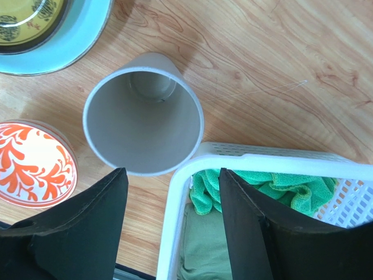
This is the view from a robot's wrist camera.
Measured only along the gripper's pointing direction, how far away from the fingertips is the cup at 142,115, in inches? Use a full sentence.
Along where the gripper points, the separation between its tips and the cup at 142,115 is 5.0 inches.
Looking at the image, how far left or right of the fingertips is the cup at 142,115, in inches? Use a full sentence.
Compared with the fingertips, the cup at 142,115 sits off to the side by 1.3 inches left.
